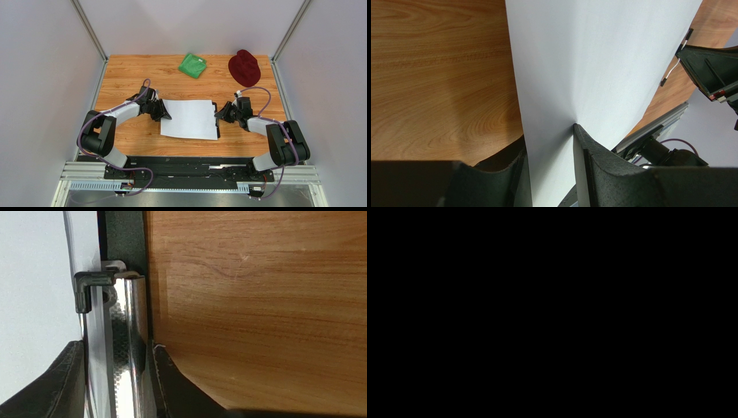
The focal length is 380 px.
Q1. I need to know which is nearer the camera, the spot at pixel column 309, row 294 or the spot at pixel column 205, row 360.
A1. spot at pixel column 309, row 294

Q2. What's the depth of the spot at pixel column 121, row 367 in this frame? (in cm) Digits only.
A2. 15.1

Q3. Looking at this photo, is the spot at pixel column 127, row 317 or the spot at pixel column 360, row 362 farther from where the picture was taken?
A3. spot at pixel column 127, row 317

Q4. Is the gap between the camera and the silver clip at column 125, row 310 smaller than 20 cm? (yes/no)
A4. yes

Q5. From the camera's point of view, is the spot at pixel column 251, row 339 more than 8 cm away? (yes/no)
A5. yes

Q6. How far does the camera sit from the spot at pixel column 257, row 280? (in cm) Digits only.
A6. 12.9

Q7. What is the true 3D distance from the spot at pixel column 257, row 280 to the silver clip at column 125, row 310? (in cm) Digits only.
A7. 4.9

